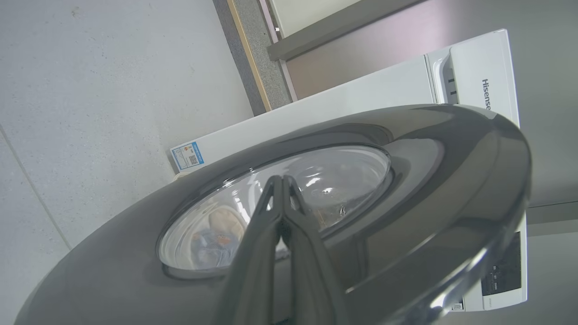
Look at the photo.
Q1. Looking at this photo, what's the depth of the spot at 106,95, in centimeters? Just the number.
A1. 60.6

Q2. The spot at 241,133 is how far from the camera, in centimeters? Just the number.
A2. 56.1

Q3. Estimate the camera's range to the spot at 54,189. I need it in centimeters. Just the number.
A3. 45.9

